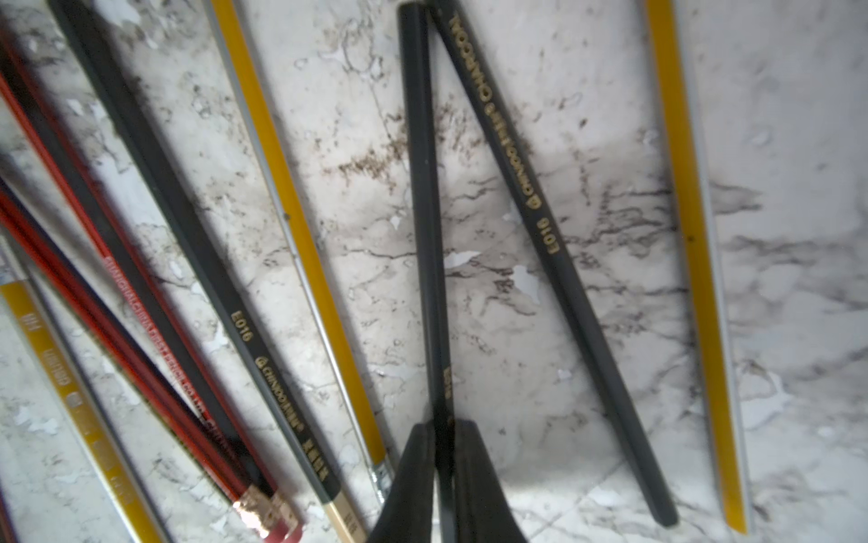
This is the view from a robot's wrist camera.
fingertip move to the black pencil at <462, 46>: Right by 0.6 cm, up by 10.0 cm and forward by 2.7 cm.
